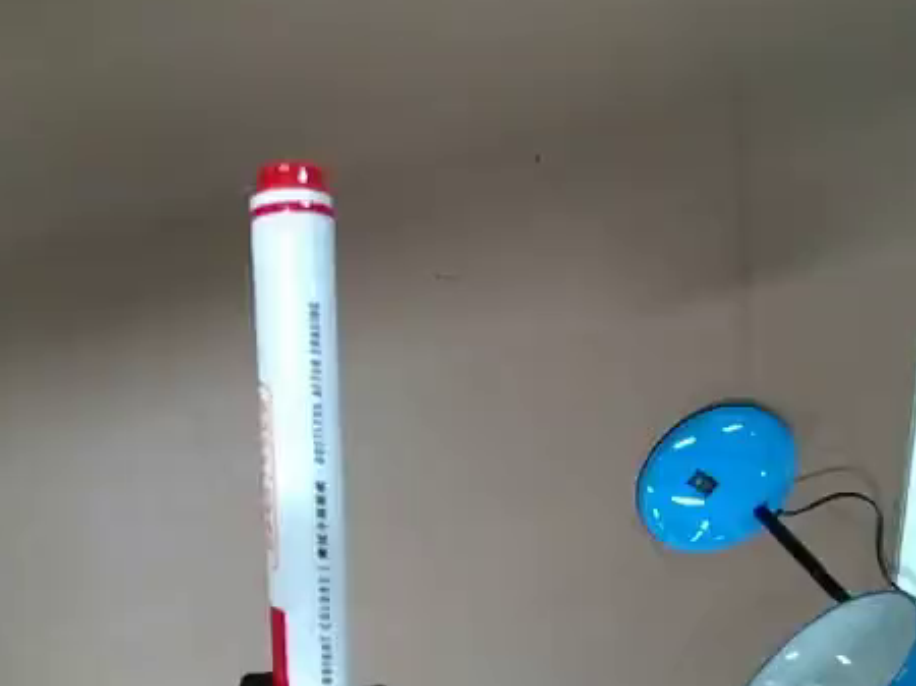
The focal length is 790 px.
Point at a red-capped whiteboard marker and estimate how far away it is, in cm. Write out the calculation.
Position in the image: (292, 208)
Opposite edges: (266, 541), (344, 538)
Span in the image = √((344 - 266)² + (541 - 538)²) = 78 px
Real span ≈ 1.4 cm
Distance = focal length × real span / span in the image = 790 × 1.4 / 78 = 14.2 cm
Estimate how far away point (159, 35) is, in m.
0.465
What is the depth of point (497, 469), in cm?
63.6
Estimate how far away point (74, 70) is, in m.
0.467
